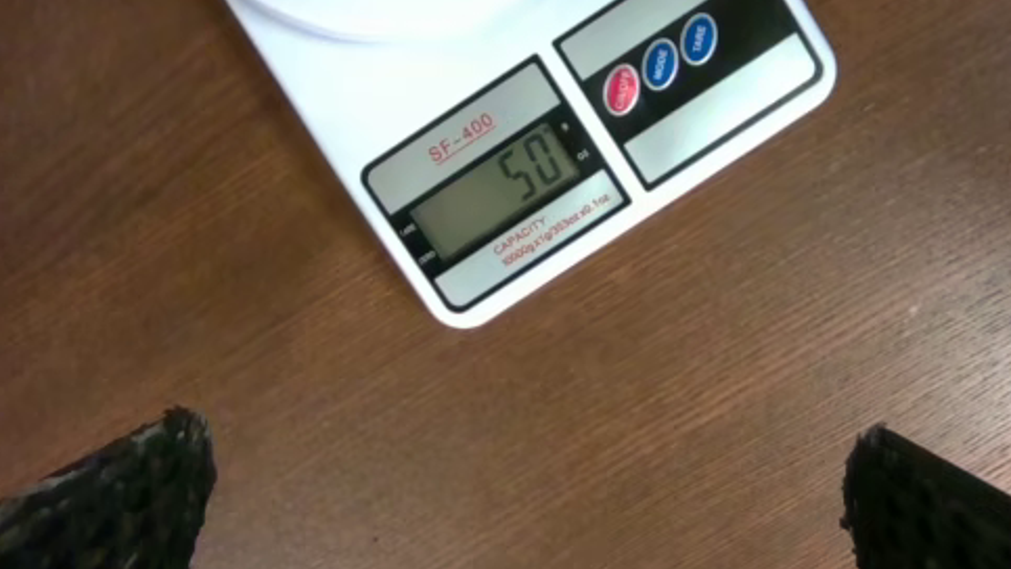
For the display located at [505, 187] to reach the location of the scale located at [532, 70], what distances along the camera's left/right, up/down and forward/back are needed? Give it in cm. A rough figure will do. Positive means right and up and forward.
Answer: [1, 4, 0]
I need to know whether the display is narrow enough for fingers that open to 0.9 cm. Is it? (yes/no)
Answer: No.
